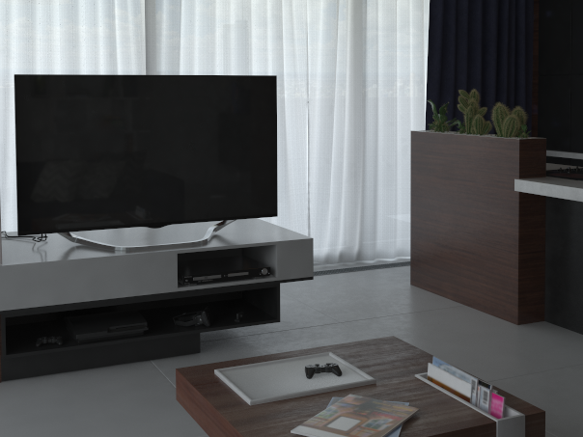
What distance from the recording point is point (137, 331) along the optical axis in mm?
3855

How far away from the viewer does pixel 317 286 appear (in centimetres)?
536

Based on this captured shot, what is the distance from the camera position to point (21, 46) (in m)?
4.95

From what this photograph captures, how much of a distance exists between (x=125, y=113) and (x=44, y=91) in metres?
0.37

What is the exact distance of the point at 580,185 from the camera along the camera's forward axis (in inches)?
158

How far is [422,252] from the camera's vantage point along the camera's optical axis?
17.1 feet

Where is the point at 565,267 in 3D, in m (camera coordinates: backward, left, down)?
(-4.33, -1.39, 0.25)

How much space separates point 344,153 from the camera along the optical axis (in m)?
5.90

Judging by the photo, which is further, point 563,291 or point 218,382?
point 563,291

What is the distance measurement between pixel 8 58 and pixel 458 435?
3682mm

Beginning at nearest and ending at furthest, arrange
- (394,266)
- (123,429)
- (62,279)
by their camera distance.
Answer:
(123,429) < (62,279) < (394,266)

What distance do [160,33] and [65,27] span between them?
0.58m

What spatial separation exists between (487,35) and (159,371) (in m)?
3.72

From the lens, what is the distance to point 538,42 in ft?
20.7

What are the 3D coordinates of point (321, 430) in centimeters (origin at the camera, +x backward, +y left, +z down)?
(-222, -8, 53)

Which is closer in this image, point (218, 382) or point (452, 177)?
point (218, 382)

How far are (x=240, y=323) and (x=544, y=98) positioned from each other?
11.1ft

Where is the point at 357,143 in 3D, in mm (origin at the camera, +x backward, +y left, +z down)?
(-5885, -459, -523)

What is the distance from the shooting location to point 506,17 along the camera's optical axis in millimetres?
6192

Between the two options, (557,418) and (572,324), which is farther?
(572,324)

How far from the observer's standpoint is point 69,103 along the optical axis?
3779mm

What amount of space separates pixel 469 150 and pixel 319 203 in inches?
56.6

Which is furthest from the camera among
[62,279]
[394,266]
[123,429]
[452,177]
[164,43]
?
[394,266]
